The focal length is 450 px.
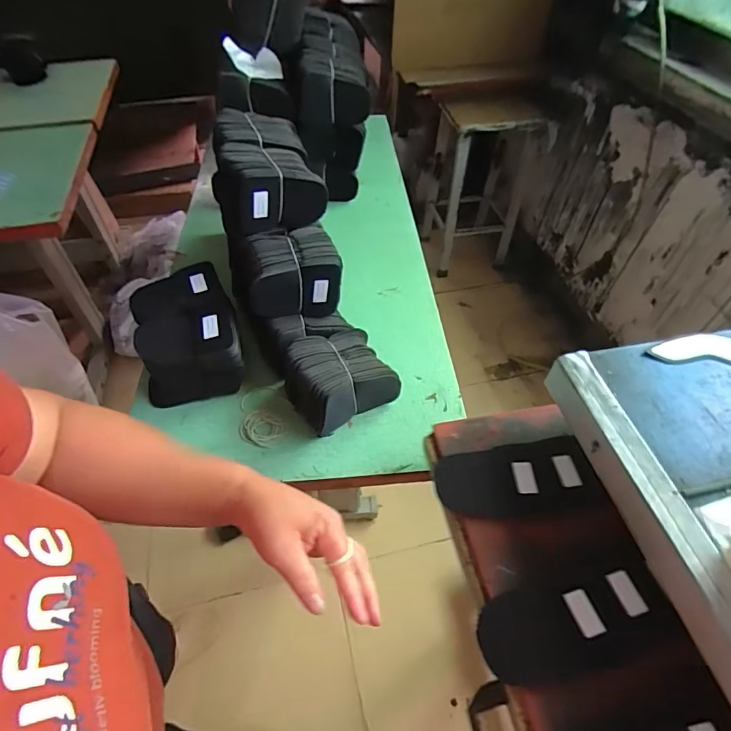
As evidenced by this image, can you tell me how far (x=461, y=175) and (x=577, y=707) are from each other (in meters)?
1.58

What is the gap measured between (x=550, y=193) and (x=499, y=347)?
0.65 meters

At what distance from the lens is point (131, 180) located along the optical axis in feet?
7.46

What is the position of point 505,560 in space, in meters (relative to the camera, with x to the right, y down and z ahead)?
(0.155, 0.215, 0.506)

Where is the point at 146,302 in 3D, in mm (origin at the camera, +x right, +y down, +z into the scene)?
(-334, -97, 681)

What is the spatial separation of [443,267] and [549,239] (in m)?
0.44

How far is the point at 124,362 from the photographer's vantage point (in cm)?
167.5

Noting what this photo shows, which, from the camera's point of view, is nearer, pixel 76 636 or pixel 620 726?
pixel 76 636

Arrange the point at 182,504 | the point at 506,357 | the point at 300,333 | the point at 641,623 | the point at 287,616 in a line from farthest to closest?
the point at 506,357
the point at 287,616
the point at 300,333
the point at 641,623
the point at 182,504

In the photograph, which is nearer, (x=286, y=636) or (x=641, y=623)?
(x=641, y=623)

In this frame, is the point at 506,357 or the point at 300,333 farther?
the point at 506,357

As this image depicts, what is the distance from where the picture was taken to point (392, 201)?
1118 mm

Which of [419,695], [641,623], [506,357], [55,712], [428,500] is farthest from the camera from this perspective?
[506,357]

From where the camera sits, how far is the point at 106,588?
0.29 metres

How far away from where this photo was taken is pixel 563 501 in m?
0.54

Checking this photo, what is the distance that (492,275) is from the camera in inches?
79.76

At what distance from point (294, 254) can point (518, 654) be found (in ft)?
1.86

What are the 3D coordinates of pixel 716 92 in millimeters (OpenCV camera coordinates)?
(862, -671, 1115)

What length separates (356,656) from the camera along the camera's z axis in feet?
3.82

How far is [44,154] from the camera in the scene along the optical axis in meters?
1.28

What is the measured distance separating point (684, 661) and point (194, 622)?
1103mm

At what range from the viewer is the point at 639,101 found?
1305mm

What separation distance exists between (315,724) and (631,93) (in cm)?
186.7
